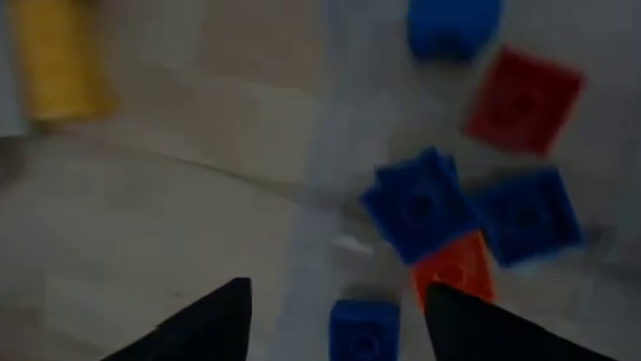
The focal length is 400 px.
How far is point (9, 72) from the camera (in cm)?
21.9
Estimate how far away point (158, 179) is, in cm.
22.6
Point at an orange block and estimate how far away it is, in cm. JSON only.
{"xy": [456, 267], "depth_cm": 17.1}
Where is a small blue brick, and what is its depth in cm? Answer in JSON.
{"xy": [453, 25], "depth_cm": 14.4}
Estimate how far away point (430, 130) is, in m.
0.19
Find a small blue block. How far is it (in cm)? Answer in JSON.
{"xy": [366, 320], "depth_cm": 18.7}
